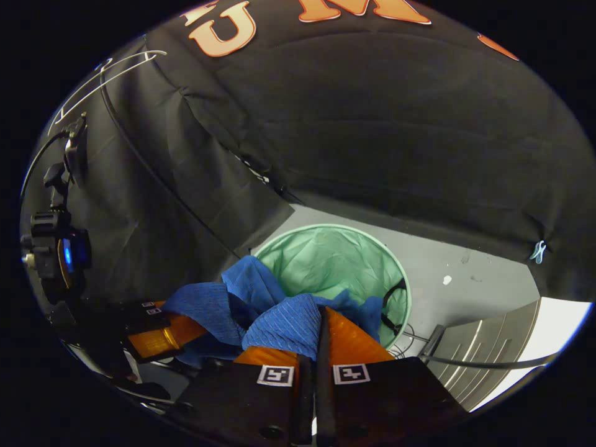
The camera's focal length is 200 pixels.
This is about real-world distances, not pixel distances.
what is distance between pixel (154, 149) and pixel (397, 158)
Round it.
Around 106 centimetres

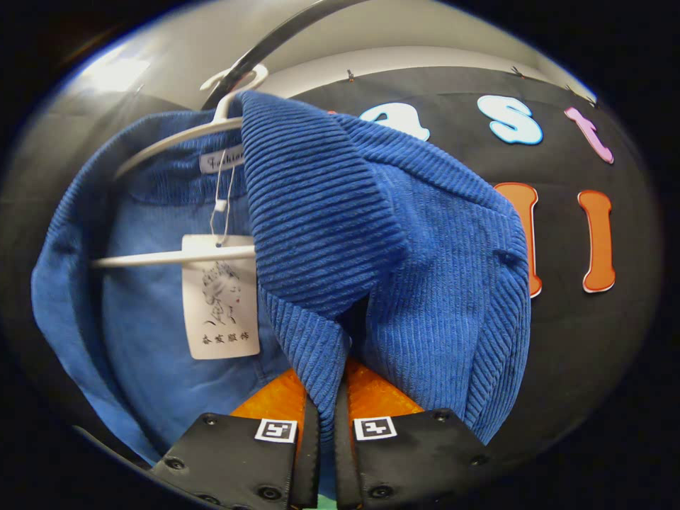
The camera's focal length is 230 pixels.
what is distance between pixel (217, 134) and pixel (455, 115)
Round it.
Around 69 centimetres

